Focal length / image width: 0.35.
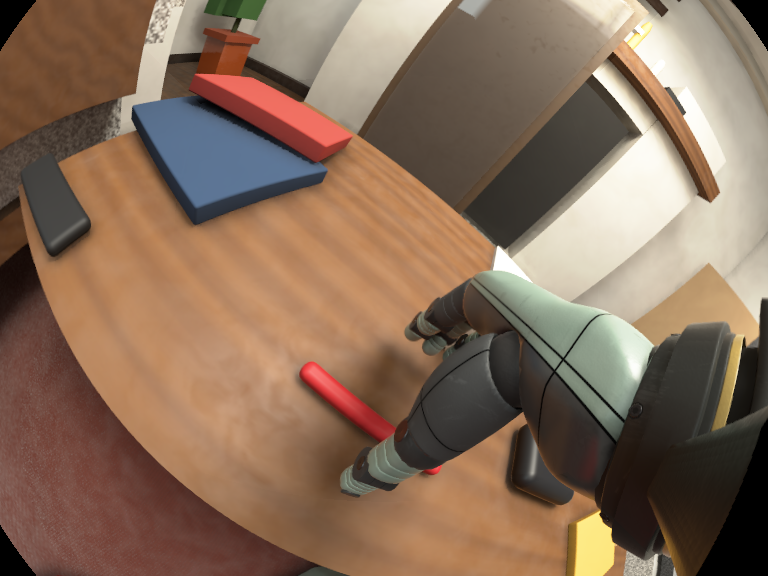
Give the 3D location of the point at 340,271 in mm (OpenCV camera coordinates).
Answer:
(-47, -18, 289)

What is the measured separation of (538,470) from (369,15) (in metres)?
2.05

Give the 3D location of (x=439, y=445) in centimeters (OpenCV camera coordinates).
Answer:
(2.2, 6.1, 9.2)

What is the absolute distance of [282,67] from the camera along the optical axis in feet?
5.68

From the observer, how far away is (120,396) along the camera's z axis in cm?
11.1

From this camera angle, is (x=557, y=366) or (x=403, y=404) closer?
(x=557, y=366)

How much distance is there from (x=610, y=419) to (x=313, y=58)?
2557mm

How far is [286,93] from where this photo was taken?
1674 mm

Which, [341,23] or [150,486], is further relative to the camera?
[341,23]

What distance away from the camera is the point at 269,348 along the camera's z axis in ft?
0.66

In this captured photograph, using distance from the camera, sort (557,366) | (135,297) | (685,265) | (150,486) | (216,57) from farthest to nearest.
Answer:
(685,265) > (216,57) > (150,486) > (135,297) > (557,366)

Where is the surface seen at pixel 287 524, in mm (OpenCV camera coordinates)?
(-65, 160, 127)

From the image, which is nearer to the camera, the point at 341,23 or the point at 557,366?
the point at 557,366

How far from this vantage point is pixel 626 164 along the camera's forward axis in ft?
3.29

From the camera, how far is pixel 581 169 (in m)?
1.18

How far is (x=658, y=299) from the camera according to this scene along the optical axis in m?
1.54

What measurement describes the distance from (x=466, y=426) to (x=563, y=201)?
1866mm

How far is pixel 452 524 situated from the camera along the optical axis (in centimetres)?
17.8

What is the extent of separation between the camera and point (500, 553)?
171 millimetres

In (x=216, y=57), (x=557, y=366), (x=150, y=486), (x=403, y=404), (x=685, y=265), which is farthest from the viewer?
(x=685, y=265)

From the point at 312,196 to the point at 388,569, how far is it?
41.1 centimetres

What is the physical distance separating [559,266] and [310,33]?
262.9 centimetres

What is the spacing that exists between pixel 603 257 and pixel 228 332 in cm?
195.9
